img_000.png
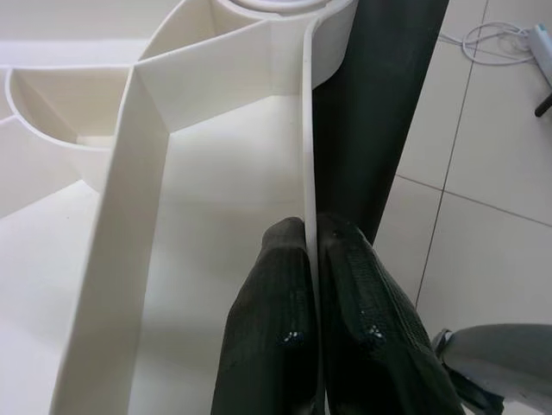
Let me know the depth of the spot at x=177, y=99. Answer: Roughly 157 millimeters.
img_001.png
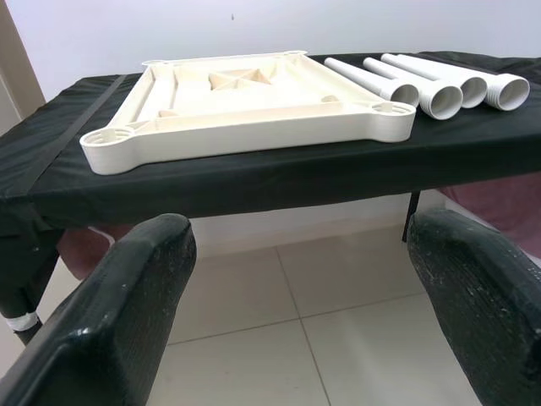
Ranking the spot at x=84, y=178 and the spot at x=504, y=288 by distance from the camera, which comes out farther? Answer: The spot at x=84, y=178.
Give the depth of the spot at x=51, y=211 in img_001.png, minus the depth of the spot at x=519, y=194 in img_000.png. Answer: -574 millimeters.
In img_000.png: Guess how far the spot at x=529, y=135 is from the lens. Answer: Roughly 964 millimeters.
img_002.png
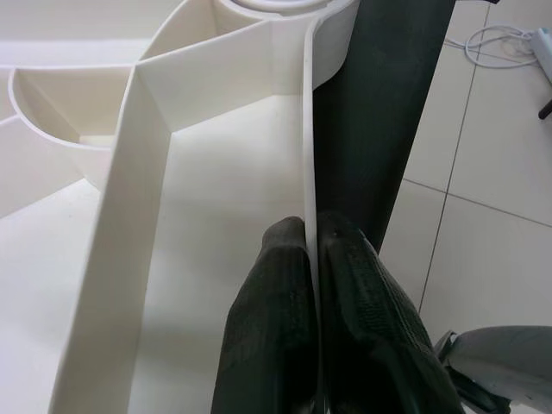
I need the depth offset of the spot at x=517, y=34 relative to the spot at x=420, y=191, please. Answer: Roughly 207 millimeters.
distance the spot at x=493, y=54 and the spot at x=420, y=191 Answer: Roughly 557 millimeters.
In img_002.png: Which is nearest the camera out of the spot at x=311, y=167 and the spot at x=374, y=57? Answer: The spot at x=311, y=167.
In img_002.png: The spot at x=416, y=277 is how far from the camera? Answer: Roughly 830 millimeters.
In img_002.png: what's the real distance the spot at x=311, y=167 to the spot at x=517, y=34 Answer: Roughly 1362 millimeters.
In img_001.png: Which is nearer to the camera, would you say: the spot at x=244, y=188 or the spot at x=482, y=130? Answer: The spot at x=244, y=188.
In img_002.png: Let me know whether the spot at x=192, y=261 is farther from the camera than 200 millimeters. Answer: No.
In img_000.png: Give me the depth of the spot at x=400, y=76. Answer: Roughly 171 millimeters.
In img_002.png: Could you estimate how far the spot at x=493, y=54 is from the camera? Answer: Roughly 1098 millimeters.
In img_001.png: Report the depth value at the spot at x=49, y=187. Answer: Roughly 319 millimeters.
